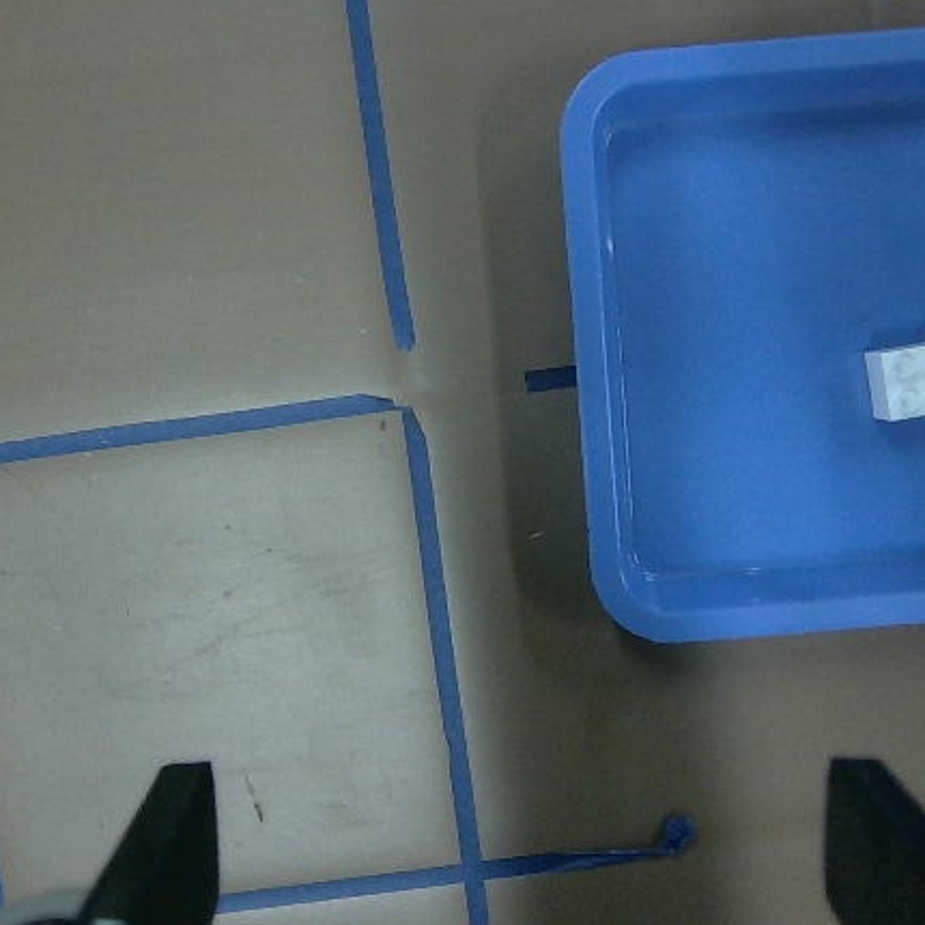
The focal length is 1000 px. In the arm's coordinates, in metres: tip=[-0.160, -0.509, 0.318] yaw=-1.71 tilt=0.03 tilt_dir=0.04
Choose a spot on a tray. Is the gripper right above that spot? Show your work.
Tray: pixel (790, 205)
Spot straight below the gripper: (478, 480)
Error right in the picture ≈ 0.148 m
Error up in the picture ≈ 0.130 m
Picture right, in the arm's axes = (cos(yaw), sin(yaw)) = (cos(-1.71), sin(-1.71)) = (-0.139, -0.990)
Picture up, in the arm's axes = (-sin(yaw), cos(yaw)) = (0.990, -0.139)
Move = error right * picture right + error up * picture up = 0.148 * (-0.139, -0.990) + 0.130 * (0.990, -0.139) = (0.108, -0.165) m
Target = tip + move = (-0.160, -0.509) + (0.108, -0.165) = (-0.052, -0.674) m
Distance to move = sqrt(0.108^2 + (-0.165)^2) = 0.197 m
Lined up (within 0.02 m)? 0.197 >= 0.02, so no
